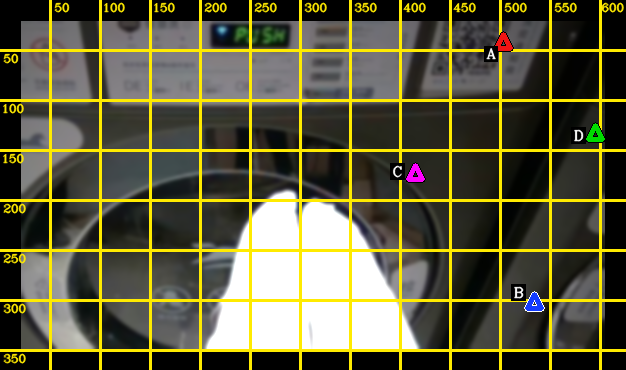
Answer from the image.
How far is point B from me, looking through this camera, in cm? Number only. 89.4
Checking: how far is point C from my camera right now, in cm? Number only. 73.6
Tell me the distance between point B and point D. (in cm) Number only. 26.8
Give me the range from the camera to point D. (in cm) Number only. 72.6
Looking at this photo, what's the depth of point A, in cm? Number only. 64.1
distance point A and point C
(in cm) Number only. 16.2
